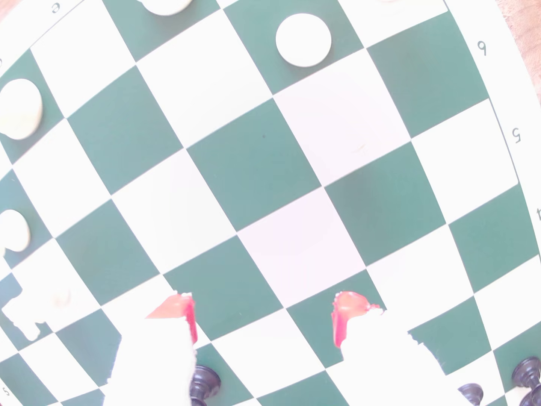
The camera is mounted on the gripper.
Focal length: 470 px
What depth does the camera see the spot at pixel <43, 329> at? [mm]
202
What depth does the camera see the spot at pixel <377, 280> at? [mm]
185
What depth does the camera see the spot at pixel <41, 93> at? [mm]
166
